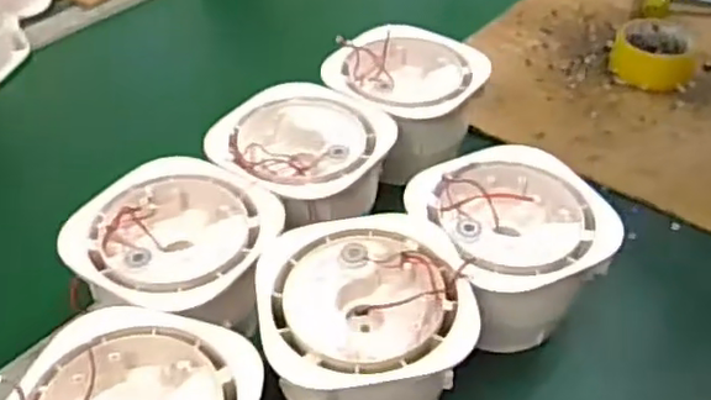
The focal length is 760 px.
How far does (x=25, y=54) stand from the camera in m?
0.903

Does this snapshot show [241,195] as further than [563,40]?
No

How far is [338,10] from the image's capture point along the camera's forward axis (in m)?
1.961

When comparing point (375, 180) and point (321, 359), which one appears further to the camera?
point (375, 180)

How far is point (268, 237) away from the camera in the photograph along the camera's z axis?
541 mm

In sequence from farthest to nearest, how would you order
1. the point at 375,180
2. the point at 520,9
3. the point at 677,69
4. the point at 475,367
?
1. the point at 520,9
2. the point at 677,69
3. the point at 375,180
4. the point at 475,367

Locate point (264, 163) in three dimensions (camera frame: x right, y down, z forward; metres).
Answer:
(-0.072, -0.029, 0.598)

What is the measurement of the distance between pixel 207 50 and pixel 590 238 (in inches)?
63.18

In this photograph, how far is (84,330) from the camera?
1.534ft

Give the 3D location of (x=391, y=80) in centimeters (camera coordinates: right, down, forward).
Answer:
(3.4, -11.2, 70.9)

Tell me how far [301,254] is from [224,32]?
155.4cm

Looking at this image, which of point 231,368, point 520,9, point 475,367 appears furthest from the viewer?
point 520,9

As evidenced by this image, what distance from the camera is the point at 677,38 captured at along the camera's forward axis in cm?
87.4

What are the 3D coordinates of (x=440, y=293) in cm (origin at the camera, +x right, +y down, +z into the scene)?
(5.6, 6.2, 49.8)

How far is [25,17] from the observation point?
91.4 cm

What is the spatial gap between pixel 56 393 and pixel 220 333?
101 millimetres

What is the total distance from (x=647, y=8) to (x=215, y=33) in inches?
49.49

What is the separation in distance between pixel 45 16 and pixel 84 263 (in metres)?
0.541

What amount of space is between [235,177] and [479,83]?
25.4 centimetres

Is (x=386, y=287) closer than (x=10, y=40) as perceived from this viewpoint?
Yes

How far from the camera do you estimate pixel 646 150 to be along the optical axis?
0.759 m

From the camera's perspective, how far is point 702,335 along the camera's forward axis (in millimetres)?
551

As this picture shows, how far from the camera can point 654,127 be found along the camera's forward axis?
0.794m
